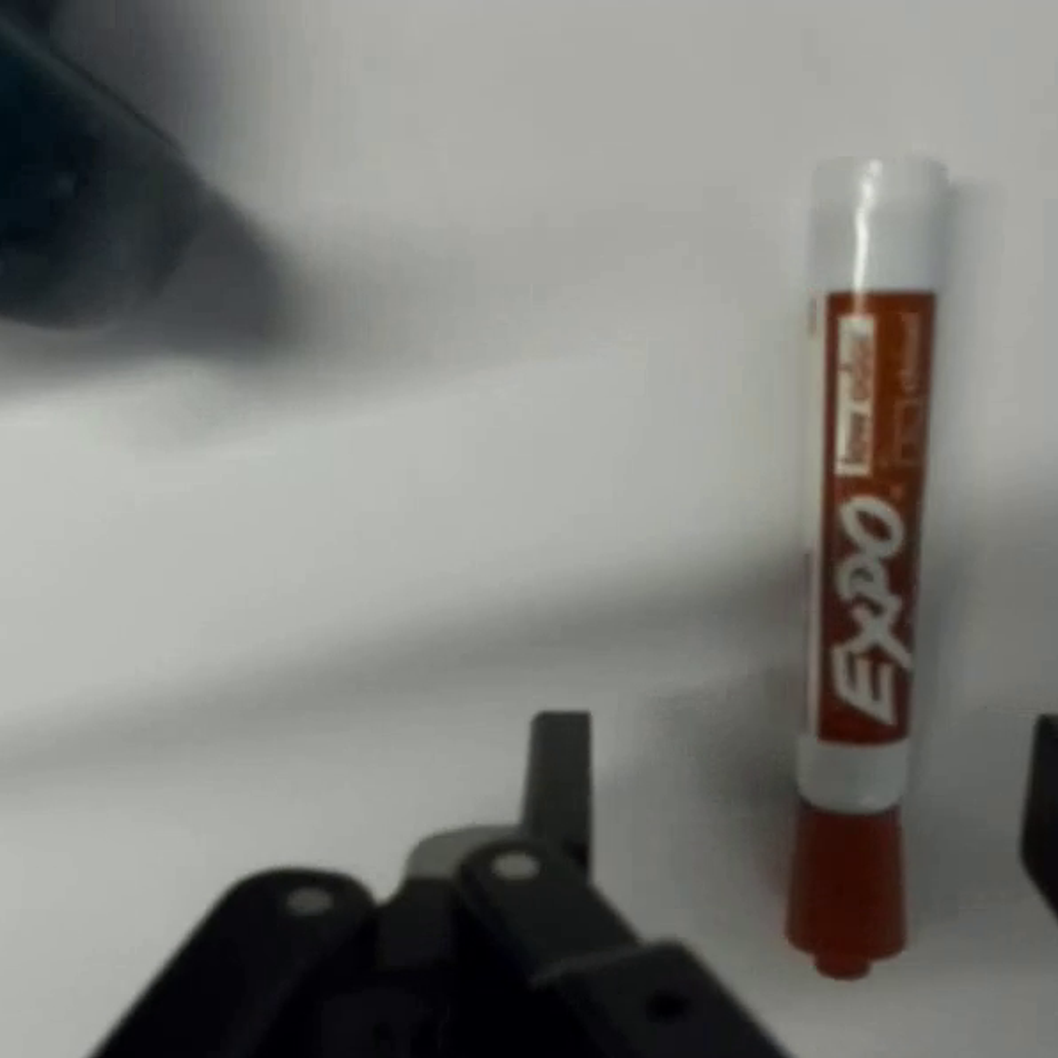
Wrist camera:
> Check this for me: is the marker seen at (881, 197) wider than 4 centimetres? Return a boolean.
False
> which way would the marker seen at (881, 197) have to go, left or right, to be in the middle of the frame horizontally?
left
